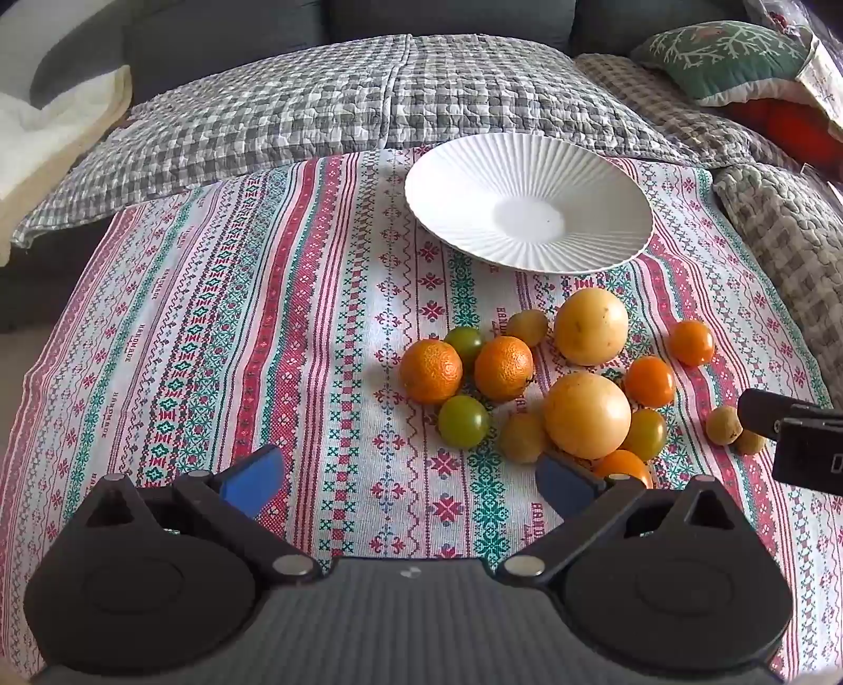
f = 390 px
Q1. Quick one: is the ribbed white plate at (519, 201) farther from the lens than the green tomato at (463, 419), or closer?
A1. farther

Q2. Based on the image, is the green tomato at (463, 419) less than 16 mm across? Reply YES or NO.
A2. NO

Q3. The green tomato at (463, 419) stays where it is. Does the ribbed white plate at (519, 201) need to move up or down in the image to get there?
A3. down

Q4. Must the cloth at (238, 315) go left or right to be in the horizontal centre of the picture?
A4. right

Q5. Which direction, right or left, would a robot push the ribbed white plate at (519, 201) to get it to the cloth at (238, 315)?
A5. left

